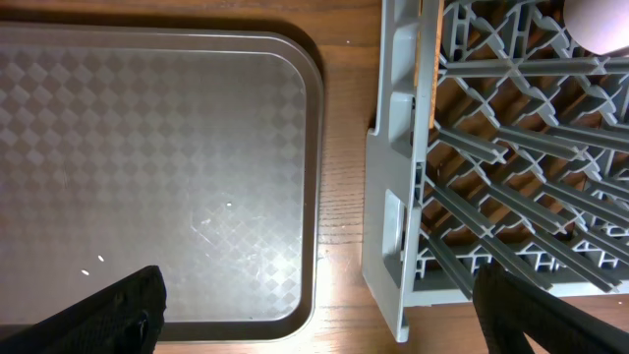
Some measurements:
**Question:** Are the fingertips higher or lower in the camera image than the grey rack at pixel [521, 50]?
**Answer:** lower

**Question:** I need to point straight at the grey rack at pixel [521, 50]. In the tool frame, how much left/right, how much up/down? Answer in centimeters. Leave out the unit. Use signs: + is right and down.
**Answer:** (16.7, -5.7)

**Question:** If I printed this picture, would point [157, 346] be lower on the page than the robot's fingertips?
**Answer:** yes

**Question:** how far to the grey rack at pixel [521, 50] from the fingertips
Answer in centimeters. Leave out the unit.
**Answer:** 26.8

